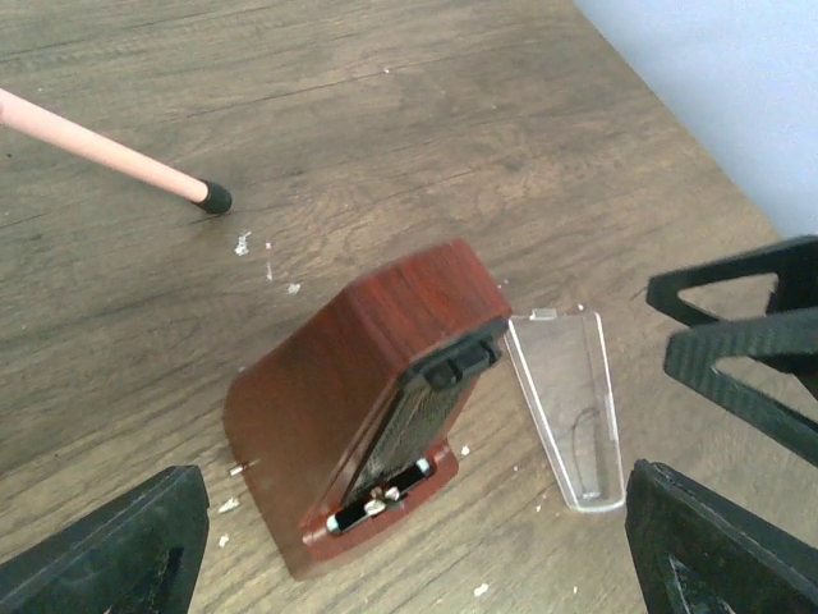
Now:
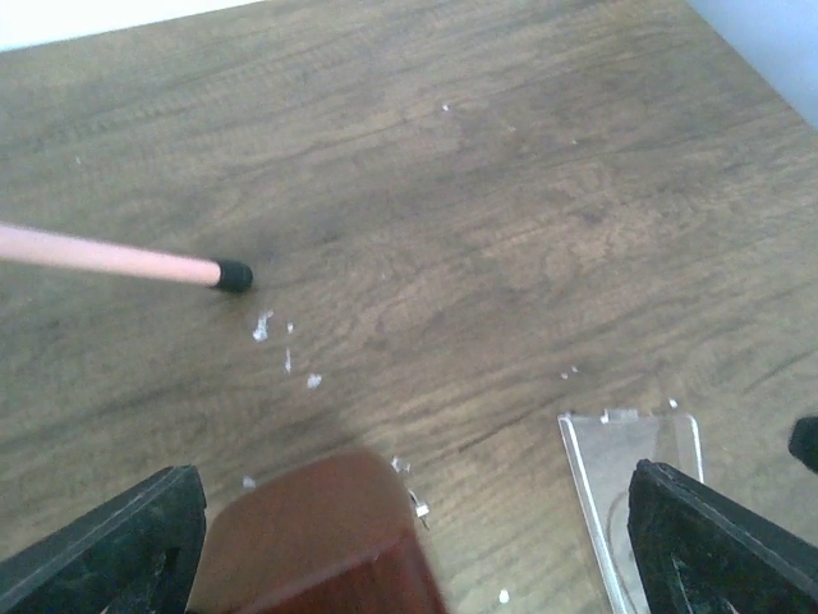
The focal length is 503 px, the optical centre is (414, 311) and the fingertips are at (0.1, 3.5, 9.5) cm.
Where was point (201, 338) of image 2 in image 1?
[186, 252]
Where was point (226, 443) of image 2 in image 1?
[221, 339]
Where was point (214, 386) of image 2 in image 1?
[204, 293]
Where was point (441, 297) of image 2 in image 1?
[396, 223]
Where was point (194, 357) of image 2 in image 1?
[182, 268]
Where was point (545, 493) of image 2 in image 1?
[490, 373]
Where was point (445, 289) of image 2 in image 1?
[398, 217]
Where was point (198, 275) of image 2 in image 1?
[190, 190]
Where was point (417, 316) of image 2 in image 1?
[377, 238]
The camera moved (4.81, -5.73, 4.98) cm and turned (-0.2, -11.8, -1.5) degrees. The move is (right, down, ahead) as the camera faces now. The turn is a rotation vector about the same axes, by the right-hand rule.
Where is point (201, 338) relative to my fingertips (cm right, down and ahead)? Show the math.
In image 1: (186, 252)
Lens distortion: small
Corrected for the turn = (186, 252) rotated by (0.2, 11.8, 1.5) degrees = (303, 250)
Parallax in x = 303 − 201 = 102 px
Pixels from centre = 303 − 414 = -111 px
Depth = (focal length × move right − pixels from centre × move ahead) / parallax = (503 × 4.81 − (-111) × 4.98) / 102 = (2419.43 − (-552.78)) / 102 = 2972.21 / 102 = 29.1 cm
Right of the camera = (x − centre x) × depth / focal length = (201 − 414) × 29.1 / 503 = -12.3 cm
Down from the camera = (y − centre y) × depth / focal length = (338 − 311) × 29.1 / 503 = 1.6 cm
Offset = (right, down, depth) − fingertips = (-12.3, 1.6, 29.1) − (0.1, 3.5, 9.5) = (-12.4, -1.9, 19.6) cm
Would the fingertips close on that exact spot? no
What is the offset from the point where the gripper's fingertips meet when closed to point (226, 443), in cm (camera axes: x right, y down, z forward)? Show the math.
In image 1: (221, 339)
Lens distortion: small
Corrected for the turn = (221, 339) rotated by (0.2, 11.8, 1.5) degrees = (332, 332)
Parallax in y = 332 − 443 = -111 px
Pixels from centre = 332 − 311 = 21 px
Depth = (focal length × move down − pixels from centre × move ahead) / parallax = (503 × (-5.73) − 21 × 4.98) / (-111) = (-2882.19 − 104.58) / (-111) = -2986.77 / (-111) = 26.9 cm
Right of the camera = (x − centre x) × depth / focal length = (226 − 414) × 26.9 / 503 = -10.1 cm
Down from the camera = (y − centre y) × depth / focal length = (443 − 311) × 26.9 / 503 = 7.1 cm
Offset = (right, down, depth) − fingertips = (-10.1, 7.1, 26.9) − (0.1, 3.5, 9.5) = (-10.2, 3.6, 17.4) cm
Would the fingertips close on that exact spot? no
